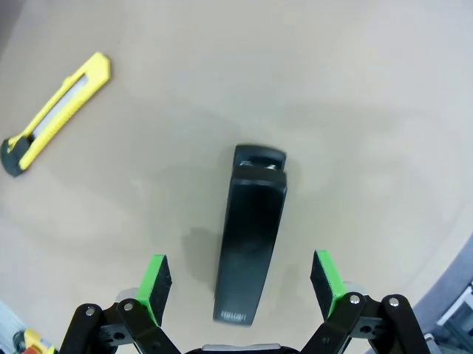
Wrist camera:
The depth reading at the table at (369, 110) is 15.9cm.
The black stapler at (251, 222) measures 2.7cm across.
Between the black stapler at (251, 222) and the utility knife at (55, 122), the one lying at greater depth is the utility knife.
